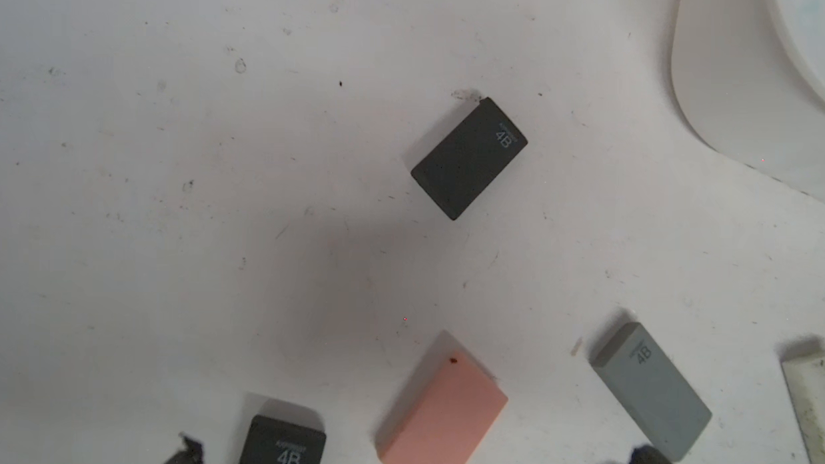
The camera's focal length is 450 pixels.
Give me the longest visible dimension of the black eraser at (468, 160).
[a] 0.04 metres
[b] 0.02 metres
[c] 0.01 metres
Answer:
[a]
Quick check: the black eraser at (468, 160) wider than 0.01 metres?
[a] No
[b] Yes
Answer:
[b]
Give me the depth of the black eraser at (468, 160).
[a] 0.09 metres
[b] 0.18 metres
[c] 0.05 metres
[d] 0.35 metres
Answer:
[b]
